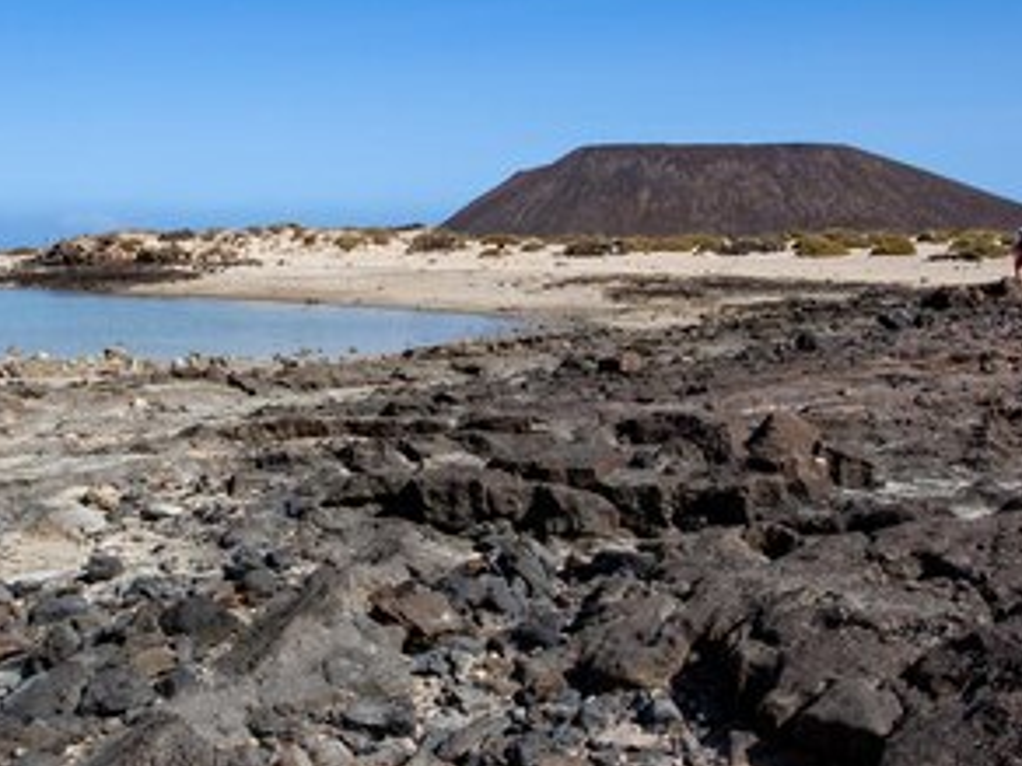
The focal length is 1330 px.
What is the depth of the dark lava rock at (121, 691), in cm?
621.9
